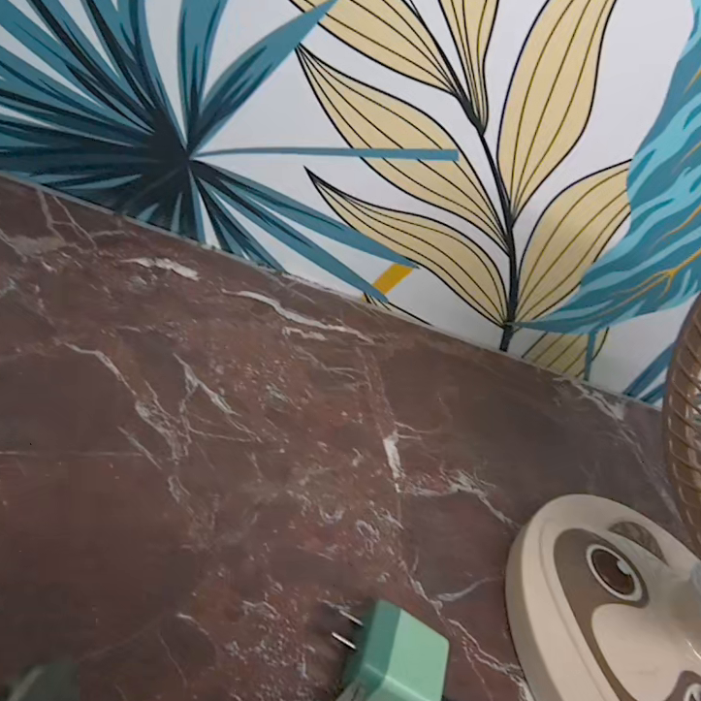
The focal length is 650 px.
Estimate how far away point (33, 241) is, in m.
0.453
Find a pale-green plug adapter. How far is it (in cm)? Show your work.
Location: (400, 659)
Edge pixels: (357, 644), (442, 687)
Size in pixels = sqrt((442 - 357)^2 + (687 - 644)^2) = 95 px
True size ≈ 4.8 cm
Distance = focal length * true size / size in pixels = 650 * 4.8 / 95 = 32.8 cm
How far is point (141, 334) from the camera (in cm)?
43.8
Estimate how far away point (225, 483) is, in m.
0.385
